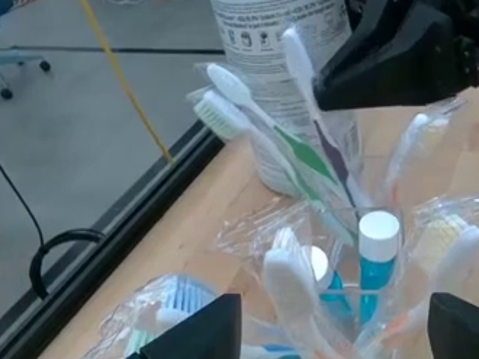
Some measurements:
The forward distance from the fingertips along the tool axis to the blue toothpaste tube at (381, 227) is 6 in.
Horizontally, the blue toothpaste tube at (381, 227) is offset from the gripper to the right.
